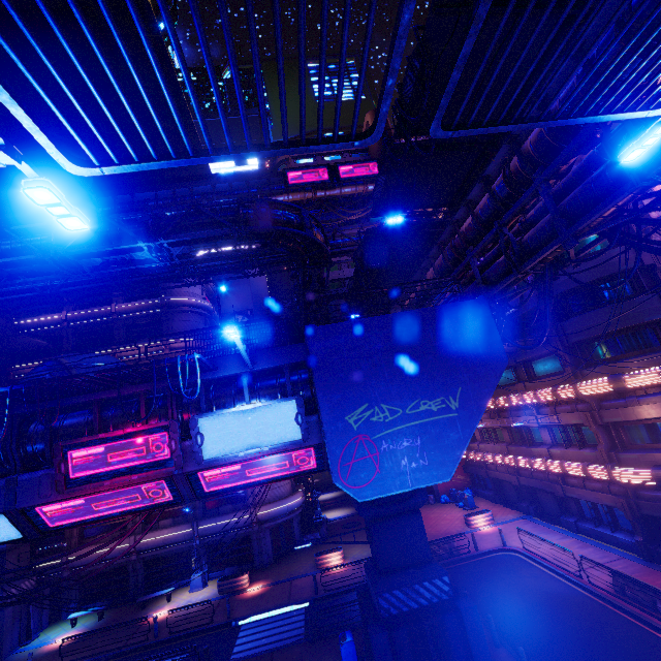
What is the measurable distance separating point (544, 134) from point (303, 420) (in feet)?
40.8

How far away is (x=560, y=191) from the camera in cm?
1162

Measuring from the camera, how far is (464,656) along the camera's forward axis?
11656 millimetres

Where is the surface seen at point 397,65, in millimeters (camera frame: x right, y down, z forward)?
(531, -2110, 2633)

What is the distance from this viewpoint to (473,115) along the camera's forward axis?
3279 millimetres

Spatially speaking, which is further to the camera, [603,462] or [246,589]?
[246,589]

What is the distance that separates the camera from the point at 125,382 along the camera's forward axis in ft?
35.5

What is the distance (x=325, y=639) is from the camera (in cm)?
1636

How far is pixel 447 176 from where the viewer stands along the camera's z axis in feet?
46.9

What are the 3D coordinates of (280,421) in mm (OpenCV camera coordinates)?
(-1690, 3083, 11148)

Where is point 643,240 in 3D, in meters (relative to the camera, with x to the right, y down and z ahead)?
(8.98, -2.59, 9.47)

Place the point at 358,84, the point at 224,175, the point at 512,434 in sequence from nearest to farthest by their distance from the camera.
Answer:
1. the point at 358,84
2. the point at 512,434
3. the point at 224,175

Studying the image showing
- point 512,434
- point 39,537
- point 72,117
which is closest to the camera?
point 39,537

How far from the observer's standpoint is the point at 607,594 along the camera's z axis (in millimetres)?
15336

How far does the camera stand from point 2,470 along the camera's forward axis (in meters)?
11.0

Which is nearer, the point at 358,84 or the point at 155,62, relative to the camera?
the point at 155,62

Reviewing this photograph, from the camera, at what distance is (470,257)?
15945mm

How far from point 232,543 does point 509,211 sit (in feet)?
104

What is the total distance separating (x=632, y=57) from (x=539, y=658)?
742 inches

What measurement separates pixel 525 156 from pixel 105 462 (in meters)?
17.6

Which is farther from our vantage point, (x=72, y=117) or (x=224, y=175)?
(x=224, y=175)

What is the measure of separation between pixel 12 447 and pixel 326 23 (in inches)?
566

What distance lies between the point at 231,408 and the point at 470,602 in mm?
11355
